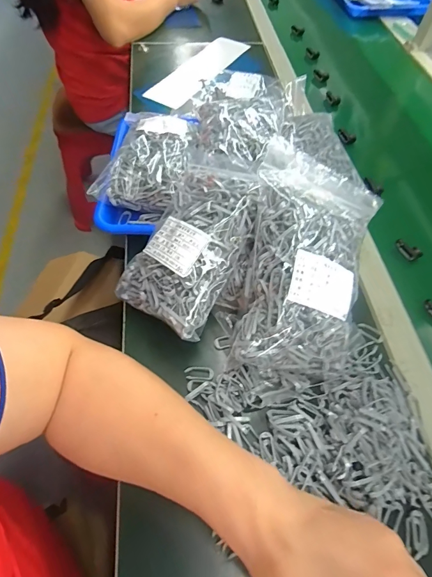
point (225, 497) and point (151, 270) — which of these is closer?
point (225, 497)

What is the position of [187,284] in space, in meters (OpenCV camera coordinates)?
(-0.029, -0.004, 0.365)

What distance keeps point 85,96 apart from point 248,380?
971 mm

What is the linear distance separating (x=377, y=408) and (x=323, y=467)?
0.267ft

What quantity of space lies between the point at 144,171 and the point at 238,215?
16.5cm

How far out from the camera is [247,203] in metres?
0.377

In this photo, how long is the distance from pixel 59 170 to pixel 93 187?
1.262 meters

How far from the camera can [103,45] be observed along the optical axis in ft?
2.859

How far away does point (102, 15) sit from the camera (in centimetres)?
71.5

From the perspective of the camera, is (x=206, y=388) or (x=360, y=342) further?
(x=360, y=342)

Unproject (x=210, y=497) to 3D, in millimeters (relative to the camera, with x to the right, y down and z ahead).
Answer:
(-4, 146, 258)

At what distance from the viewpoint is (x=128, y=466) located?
0.986 ft

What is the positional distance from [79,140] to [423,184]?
40.03 inches

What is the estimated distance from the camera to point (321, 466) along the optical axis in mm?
335

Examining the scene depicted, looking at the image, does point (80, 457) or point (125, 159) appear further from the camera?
point (125, 159)

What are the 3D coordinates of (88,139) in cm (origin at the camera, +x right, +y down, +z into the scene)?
(-40.5, -47.4, 110.6)

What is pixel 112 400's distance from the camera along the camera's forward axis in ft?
0.979

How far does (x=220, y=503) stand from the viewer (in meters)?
0.255

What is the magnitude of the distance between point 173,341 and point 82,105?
0.892 meters

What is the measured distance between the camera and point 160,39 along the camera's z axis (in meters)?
0.795

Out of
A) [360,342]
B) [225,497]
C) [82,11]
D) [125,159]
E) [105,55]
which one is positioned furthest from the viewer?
[105,55]

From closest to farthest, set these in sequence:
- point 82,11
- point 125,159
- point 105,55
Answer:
point 125,159, point 82,11, point 105,55

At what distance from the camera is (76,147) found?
111.9 centimetres
